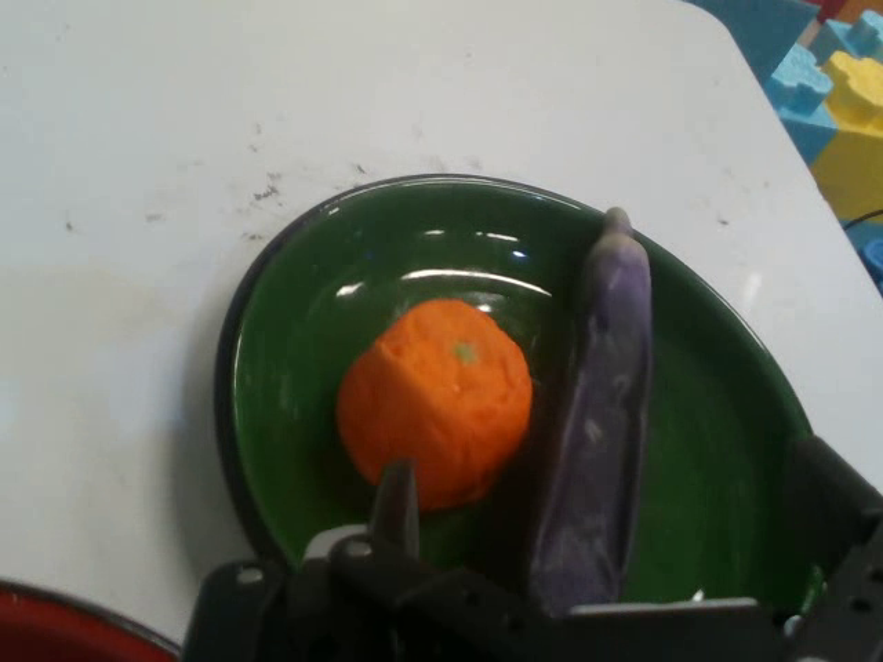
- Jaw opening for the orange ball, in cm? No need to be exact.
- approximately 7 cm
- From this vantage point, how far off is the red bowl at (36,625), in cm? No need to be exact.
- approximately 19 cm
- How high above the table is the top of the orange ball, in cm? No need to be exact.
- approximately 5 cm
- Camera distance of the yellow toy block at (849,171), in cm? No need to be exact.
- approximately 120 cm
